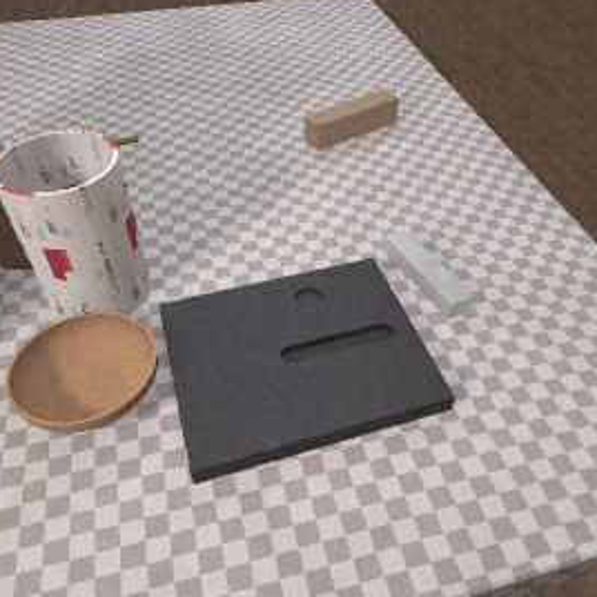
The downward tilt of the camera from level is 45°.
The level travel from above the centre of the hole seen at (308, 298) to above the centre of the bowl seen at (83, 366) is 15 cm.
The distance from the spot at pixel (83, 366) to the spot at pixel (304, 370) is 15 cm.
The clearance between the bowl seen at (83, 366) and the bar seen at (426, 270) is 19 cm.
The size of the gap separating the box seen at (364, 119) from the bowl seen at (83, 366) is 28 cm.
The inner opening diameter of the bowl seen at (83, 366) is 8 cm.
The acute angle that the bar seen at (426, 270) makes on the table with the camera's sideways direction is 63°.
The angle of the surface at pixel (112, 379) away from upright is 90°.
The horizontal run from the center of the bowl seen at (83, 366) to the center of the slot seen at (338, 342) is 16 cm.
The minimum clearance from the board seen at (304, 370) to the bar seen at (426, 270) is 2 cm.
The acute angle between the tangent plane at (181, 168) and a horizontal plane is 0°.
